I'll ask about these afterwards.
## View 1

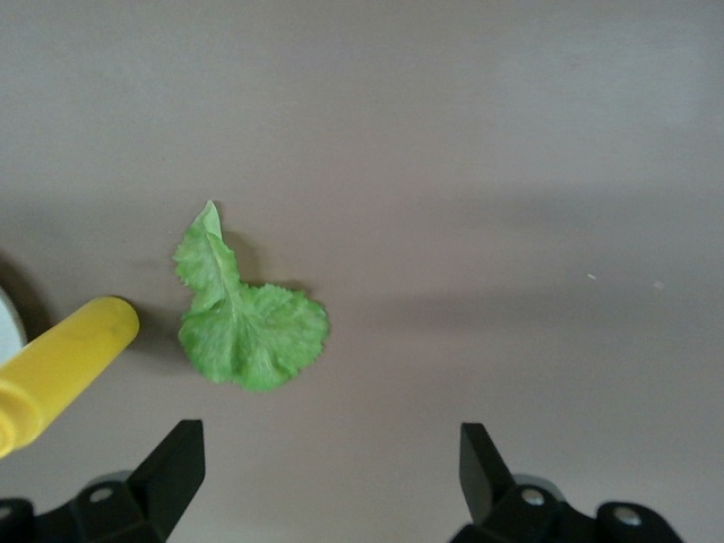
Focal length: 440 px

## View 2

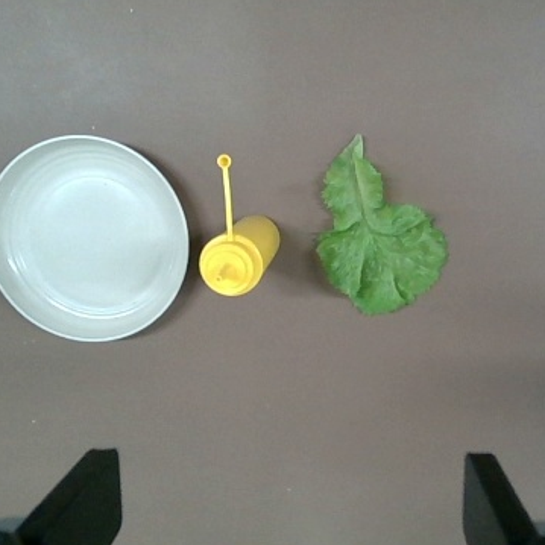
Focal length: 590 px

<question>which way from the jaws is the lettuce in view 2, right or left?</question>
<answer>Right</answer>
